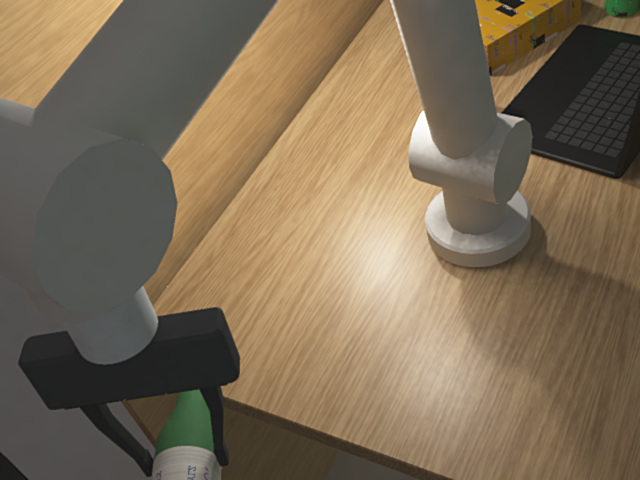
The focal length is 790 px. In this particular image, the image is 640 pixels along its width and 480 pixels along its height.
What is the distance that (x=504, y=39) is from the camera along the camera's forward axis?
1315mm

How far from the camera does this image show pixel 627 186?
110.6 centimetres

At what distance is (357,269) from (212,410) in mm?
494

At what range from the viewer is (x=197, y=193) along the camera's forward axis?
1220 mm

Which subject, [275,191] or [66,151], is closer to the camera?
[66,151]

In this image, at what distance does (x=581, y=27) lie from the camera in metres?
1.363

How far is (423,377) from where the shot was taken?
96.5cm

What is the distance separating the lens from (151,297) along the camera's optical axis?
3.853 ft

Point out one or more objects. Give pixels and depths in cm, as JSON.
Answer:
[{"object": "laptop", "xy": [586, 102], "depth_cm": 122.6}]

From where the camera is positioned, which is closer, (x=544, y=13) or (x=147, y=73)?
(x=147, y=73)

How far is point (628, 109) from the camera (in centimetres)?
119.5

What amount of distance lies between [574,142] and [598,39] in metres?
0.266

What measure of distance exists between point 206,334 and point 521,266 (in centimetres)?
59.0

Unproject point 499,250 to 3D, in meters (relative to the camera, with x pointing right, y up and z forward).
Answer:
(0.235, -0.014, 1.039)

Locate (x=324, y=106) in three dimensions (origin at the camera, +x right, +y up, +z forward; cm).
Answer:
(0.8, 23.4, 138.7)

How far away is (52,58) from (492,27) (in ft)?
2.432

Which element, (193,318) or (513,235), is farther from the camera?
(513,235)

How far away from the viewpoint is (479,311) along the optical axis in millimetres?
1014
